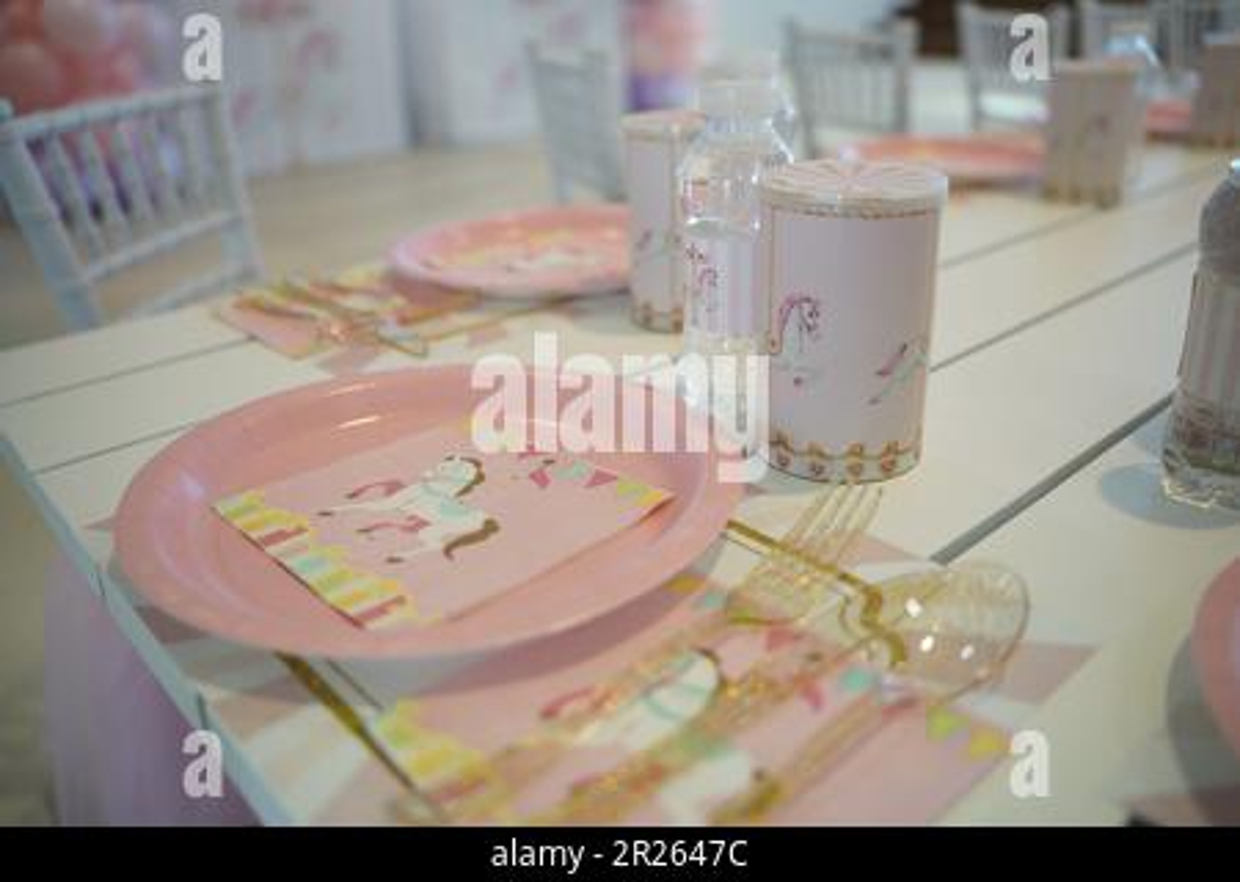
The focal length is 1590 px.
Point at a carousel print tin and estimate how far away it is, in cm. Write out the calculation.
Location: (850, 315)
Opposite edges: (841, 480), (855, 163)
Size in the image = sqrt((855 - 841)**2 + (480 - 163)**2) = 317 px
Actual size ~ 11.5 cm
Depth = focal length * actual size / size in the image = 1590 * 11.5 / 317 = 57.7 cm
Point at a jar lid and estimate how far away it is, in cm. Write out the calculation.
Location: (855, 188)
Opposite edges: (761, 186), (946, 191)
Size in the image = sqrt((946 - 761)**2 + (191 - 186)**2) = 185 px
Actual size ~ 6.6 cm
Depth = focal length * actual size / size in the image = 1590 * 6.6 / 185 = 56.7 cm
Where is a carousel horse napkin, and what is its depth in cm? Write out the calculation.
Location: (436, 522)
Opposite edges: (249, 538), (668, 494)
Size in the image = sqrt((668 - 249)**2 + (538 - 494)**2) = 421 px
Actual size ~ 15.1 cm
Depth = focal length * actual size / size in the image = 1590 * 15.1 / 421 = 57.0 cm
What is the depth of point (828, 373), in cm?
58.5
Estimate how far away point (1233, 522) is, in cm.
57.2
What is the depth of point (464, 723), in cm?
48.2
